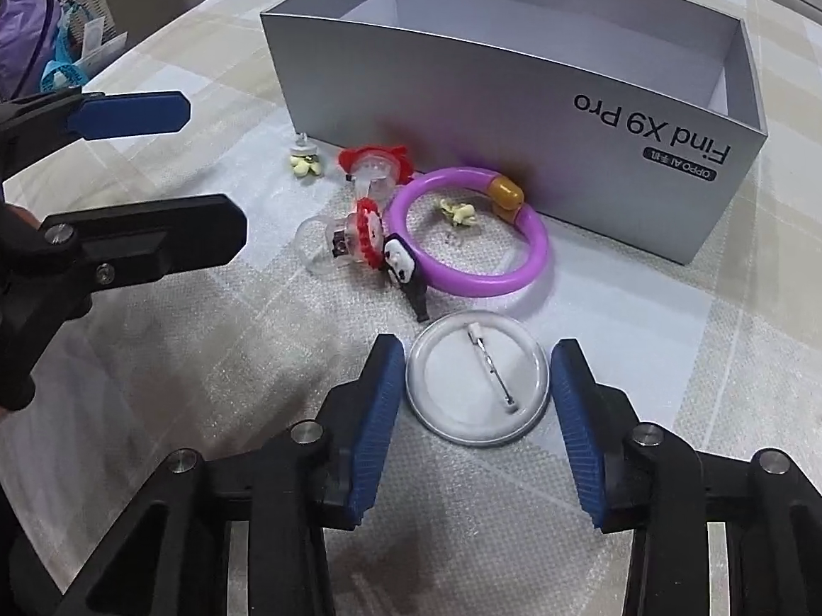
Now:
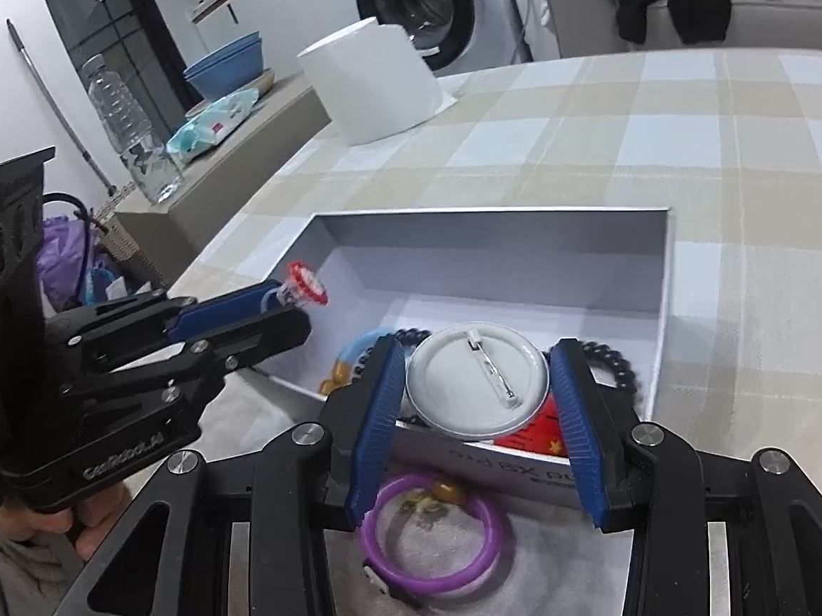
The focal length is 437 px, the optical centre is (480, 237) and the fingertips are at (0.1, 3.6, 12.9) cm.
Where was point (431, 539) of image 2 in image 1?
[465, 250]
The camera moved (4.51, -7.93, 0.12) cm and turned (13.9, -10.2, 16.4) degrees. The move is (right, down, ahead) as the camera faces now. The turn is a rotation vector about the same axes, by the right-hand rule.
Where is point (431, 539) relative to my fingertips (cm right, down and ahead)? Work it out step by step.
Same point in image 1: (465, 250)
Lens distortion: too large to triangulate
Estimated depth ≈ 14.1 cm
Right of the camera ≈ -1.9 cm
Down from the camera ≈ 11.8 cm
Offset = (right, down, depth) - fingertips = (-1.9, 11.8, 14.1) - (0.1, 3.6, 12.9) = (-2.0, 8.2, 1.2) cm
If I closed now, would that point be between the fingertips? no
